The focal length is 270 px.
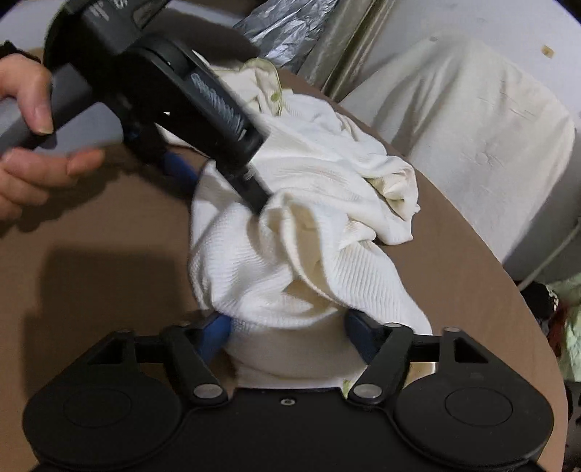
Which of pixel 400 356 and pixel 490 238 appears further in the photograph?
pixel 490 238

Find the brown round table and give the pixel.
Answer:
(109, 254)

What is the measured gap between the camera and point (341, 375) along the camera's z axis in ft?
0.413

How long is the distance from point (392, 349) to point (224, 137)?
0.384ft

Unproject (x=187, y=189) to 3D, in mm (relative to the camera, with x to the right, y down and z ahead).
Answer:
(-79, -50, 205)

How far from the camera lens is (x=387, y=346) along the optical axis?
7.9 cm

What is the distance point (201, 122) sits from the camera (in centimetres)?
11.8

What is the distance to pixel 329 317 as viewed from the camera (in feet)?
0.440

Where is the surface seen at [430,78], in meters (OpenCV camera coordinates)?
(0.446, -0.542, 0.641)

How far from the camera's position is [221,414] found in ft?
0.164

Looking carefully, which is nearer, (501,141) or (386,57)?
(501,141)

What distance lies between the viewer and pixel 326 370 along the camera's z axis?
5.00 inches

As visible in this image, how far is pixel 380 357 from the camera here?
7.3 centimetres

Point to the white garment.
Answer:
[308, 232]

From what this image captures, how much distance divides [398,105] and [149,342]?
0.934m

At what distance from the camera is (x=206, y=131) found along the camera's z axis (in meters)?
0.122

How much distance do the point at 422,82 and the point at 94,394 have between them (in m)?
0.962

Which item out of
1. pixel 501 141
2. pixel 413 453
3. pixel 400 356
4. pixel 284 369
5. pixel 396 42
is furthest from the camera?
pixel 396 42

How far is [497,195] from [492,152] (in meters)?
0.127
